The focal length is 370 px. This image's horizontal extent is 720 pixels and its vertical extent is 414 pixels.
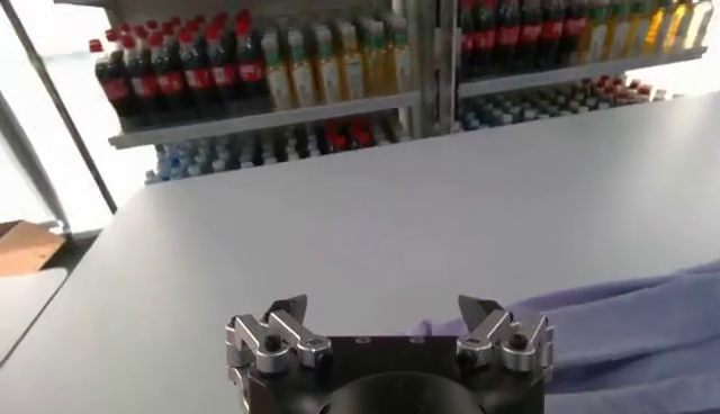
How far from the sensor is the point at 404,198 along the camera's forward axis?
48.2cm

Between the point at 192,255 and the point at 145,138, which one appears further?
the point at 145,138

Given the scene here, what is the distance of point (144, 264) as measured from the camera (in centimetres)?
41.5

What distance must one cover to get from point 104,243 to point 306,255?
0.265 m

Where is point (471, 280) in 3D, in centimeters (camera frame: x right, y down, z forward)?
(10.6, 6.3, 35.0)

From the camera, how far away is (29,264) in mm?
1541

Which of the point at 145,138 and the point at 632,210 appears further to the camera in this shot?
the point at 145,138

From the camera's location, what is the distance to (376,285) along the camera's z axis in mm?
358

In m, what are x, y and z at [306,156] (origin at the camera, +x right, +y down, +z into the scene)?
(-0.168, -0.177, 1.169)

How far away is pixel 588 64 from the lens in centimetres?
114.6

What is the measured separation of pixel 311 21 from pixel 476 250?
101.3cm

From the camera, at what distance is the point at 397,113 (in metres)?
1.401

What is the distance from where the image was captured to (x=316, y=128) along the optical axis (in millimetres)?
1290

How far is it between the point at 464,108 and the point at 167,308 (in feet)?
4.008

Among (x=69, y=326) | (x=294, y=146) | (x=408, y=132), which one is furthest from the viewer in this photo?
(x=408, y=132)

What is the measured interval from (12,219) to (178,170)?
3.955 ft

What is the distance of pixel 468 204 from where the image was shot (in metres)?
0.458

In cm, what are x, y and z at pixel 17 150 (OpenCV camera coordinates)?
(-142.9, -26.3, 153.5)

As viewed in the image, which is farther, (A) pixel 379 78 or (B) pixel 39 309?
(A) pixel 379 78

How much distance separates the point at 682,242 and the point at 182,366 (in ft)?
1.590

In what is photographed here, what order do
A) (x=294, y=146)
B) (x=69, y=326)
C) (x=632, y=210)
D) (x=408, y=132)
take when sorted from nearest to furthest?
(x=69, y=326)
(x=632, y=210)
(x=294, y=146)
(x=408, y=132)

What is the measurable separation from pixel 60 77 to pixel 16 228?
2.354ft

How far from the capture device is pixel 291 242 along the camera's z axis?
0.426 metres
